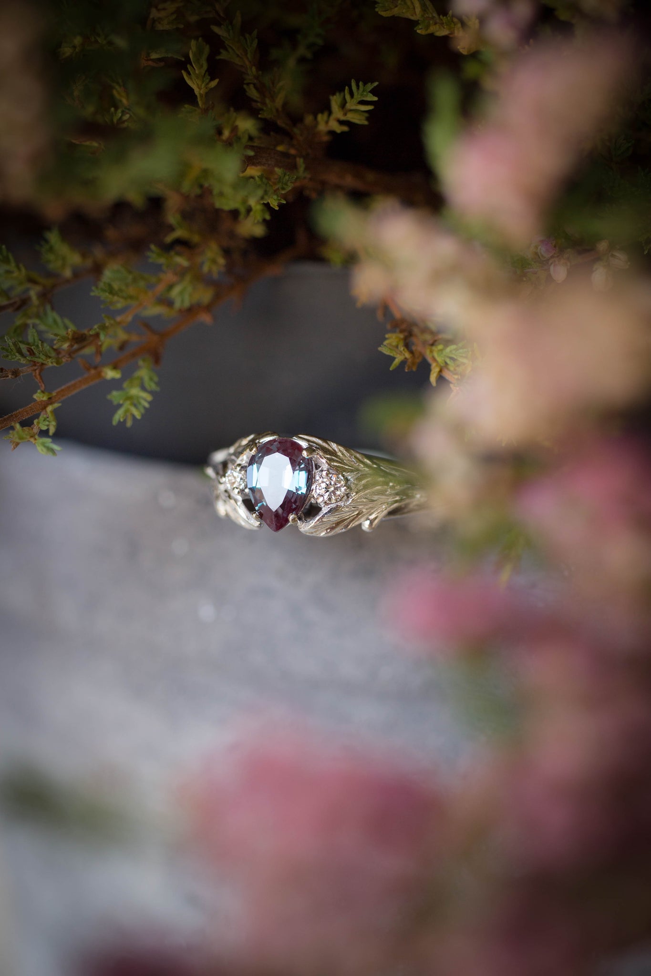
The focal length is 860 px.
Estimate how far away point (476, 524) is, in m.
0.088
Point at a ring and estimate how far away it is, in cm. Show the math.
Position in the image: (308, 485)
Opposite edges: (207, 473), (424, 495)
Span in pixels = sqrt((424 - 207)**2 + (495 - 473)**2) = 218 px
True span ~ 1.8 cm
Distance from the camera = focal length * true span / span in pixels = 860 * 1.8 / 218 = 7.1 cm
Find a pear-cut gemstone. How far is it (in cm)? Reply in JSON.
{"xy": [279, 481], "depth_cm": 7.0}
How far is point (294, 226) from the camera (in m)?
0.095
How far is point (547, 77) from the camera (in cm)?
6.9
